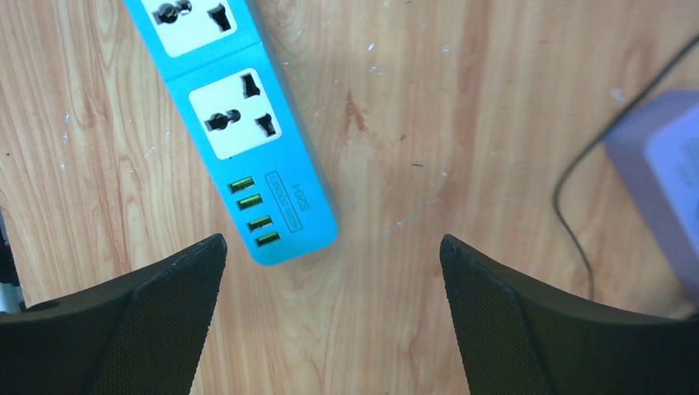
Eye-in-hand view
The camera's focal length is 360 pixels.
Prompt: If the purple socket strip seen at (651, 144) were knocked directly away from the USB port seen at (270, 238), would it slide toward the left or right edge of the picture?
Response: right

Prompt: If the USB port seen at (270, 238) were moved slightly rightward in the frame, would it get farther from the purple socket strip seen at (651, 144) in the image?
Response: no

